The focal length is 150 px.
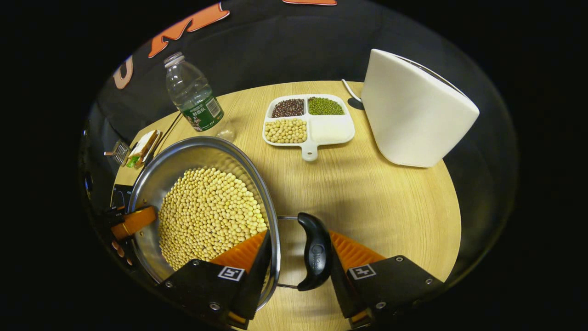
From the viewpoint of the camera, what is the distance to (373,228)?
5.81 inches

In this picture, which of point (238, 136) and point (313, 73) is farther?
point (313, 73)

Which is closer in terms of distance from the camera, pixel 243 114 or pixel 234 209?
pixel 234 209

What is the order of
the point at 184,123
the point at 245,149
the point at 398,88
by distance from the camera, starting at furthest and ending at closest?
the point at 184,123
the point at 245,149
the point at 398,88

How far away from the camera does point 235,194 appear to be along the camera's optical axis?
0.18m

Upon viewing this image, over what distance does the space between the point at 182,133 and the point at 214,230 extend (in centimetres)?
33.5

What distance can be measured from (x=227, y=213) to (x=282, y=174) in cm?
9.8

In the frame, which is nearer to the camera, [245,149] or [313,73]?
[245,149]

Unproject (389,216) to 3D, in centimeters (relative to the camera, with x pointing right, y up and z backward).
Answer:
(12.2, -6.9, -15.1)

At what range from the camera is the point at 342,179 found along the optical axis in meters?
0.19

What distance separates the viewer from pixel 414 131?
0.415 feet

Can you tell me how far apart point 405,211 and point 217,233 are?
0.25 meters

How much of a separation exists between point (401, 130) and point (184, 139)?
11.35 inches

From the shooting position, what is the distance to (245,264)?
7.8 cm

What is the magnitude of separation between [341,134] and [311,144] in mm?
56

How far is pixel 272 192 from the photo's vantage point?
0.632 feet

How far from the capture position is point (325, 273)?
0.275 feet

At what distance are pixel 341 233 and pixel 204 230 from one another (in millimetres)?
179

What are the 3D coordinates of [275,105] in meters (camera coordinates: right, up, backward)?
(-0.042, 0.156, -0.286)

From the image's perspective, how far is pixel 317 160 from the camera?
211mm

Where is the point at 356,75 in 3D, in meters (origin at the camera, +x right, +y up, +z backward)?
(0.197, 0.340, -0.348)

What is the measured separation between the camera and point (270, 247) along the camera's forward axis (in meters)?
0.11

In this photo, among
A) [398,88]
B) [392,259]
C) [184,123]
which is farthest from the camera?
[184,123]
